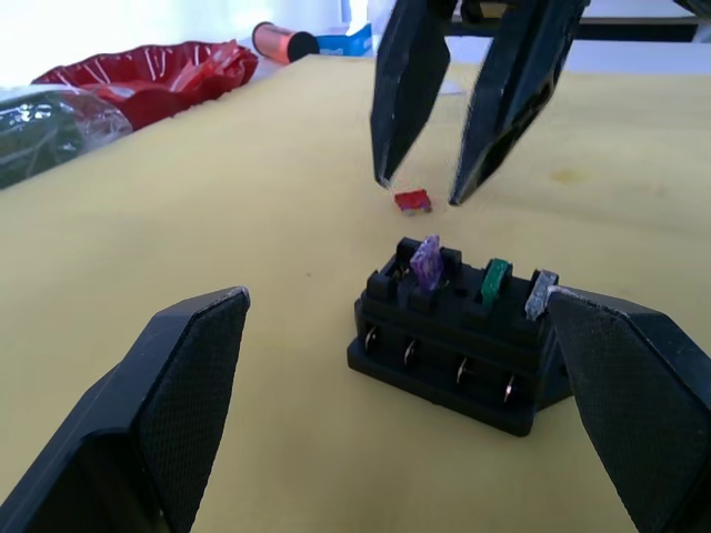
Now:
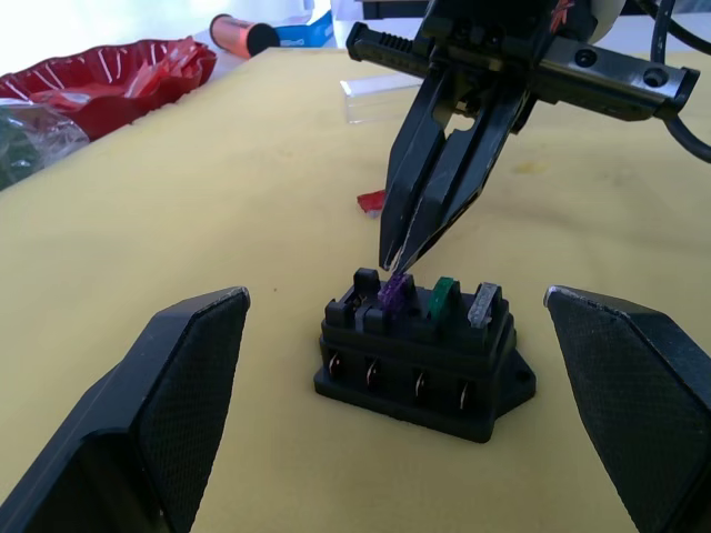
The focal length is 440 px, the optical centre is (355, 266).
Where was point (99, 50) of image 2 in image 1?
[146, 49]
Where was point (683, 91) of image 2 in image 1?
out of view
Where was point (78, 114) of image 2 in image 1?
[123, 105]
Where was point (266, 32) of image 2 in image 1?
[307, 40]
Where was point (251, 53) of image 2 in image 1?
[291, 60]
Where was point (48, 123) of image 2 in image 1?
[95, 111]
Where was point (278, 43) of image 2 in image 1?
[317, 51]
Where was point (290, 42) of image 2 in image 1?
[329, 51]
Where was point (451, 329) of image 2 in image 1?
[496, 313]
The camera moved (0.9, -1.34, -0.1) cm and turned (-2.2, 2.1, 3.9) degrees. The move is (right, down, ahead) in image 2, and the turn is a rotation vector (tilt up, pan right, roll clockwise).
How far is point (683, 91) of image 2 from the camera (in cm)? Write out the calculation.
Match in image 1: out of view, so can't triangulate
Depth ≈ 12.3 cm
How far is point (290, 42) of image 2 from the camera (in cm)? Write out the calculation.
Match in image 1: (329, 51)
Lens distortion: small
With the camera's turn undone = (329, 51) rotated by (2.2, -2.1, -3.9) degrees = (297, 32)
Shift in y = 32 − 42 = -10 px
Pixels from centre = 32 − 266 = -234 px
Depth = (focal length × move down − pixels from centre × move ahead) / shift = (440 × (-1.34) − (-234) × (-0.1)) / (-10) = (-589.6 − 23.4) / (-10) = -613 / (-10) = 61.3 cm
